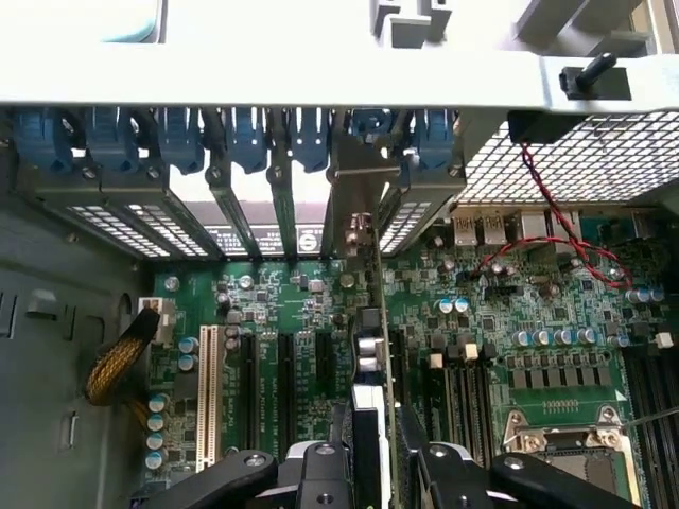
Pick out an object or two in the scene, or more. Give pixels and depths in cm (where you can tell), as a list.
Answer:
- gpu [369,350]
- motherboard [499,308]: 24.9 cm

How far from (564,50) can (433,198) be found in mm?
246

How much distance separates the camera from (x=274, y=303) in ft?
0.784

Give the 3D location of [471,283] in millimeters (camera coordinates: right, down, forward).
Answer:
(80, 15, 250)

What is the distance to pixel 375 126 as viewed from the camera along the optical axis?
13.6cm

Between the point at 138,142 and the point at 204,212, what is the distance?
11.5 cm

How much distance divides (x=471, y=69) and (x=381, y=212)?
7.3 cm

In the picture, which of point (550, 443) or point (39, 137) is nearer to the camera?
point (39, 137)

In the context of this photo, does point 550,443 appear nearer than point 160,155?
No

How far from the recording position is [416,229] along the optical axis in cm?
19.4

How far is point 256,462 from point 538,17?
332mm

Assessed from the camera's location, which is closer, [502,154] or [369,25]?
[502,154]

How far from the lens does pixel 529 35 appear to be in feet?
1.005

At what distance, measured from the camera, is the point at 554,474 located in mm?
95

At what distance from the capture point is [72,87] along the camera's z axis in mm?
97

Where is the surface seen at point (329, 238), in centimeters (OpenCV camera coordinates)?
(-0.5, -1.1, 20.7)

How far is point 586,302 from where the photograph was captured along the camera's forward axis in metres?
0.254

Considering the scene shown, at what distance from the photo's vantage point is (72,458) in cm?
16.5
